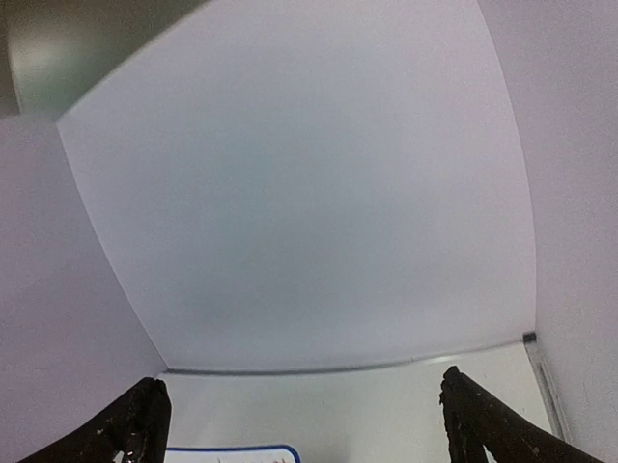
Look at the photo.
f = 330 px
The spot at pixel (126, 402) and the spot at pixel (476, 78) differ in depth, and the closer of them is the spot at pixel (126, 402).
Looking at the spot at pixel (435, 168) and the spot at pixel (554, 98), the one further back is the spot at pixel (435, 168).
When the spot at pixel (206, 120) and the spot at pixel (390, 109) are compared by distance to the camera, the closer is the spot at pixel (390, 109).
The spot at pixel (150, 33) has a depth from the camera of 651 millimeters.
